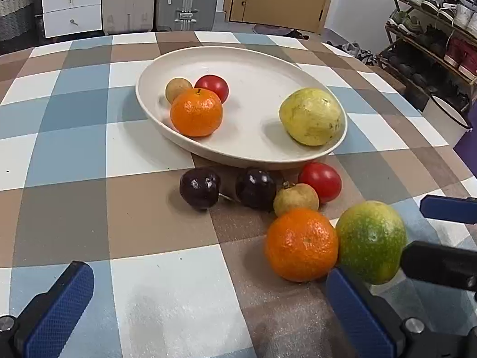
Q: Answer with the object that is smaller in real life, the dark plum at <200, 182> or the yellow-green fruit at <311, 114>.
A: dark plum
Q: In relation to the dark plum at <200, 182>, is the yellow-green fruit at <311, 114> right or left in the image?
A: right
Q: The yellow-green fruit at <311, 114> is where the small yellow fruit at <177, 86> has to end up. Which way does it move, left or right?
A: right
Q: To place the dark plum at <200, 182> at the green fruit at <384, 231>, which direction across the image would it travel, left or right?
A: right
Q: Is the green fruit at <384, 231> farther from the camera or closer to it than the white plate at <251, 137>?
A: closer
Q: in the photo, does the yellow-green fruit at <311, 114> have to go down or up to get to the dark plum at <200, 182>?
A: down
